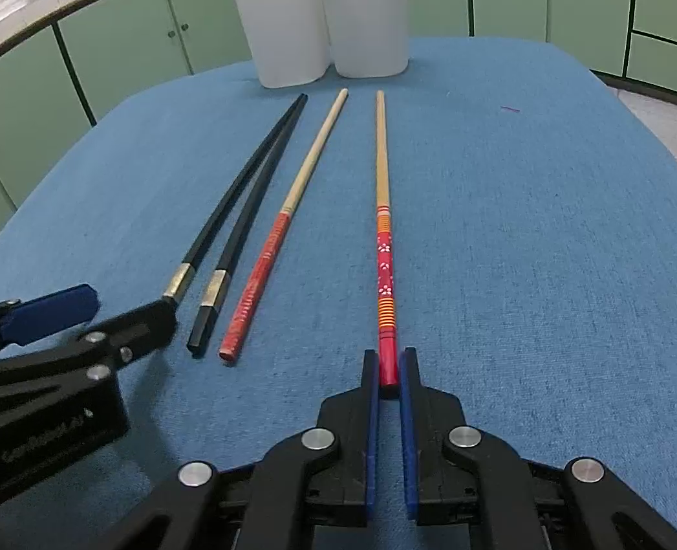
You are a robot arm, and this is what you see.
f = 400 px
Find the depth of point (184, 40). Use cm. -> 137.6 centimeters
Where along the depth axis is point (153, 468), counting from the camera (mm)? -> 119 millimeters
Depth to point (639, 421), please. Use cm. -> 9.2 centimeters
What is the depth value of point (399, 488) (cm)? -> 10.2 centimeters
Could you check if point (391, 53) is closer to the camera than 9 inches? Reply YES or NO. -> NO
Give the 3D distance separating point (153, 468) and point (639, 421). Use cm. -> 16.3 centimeters
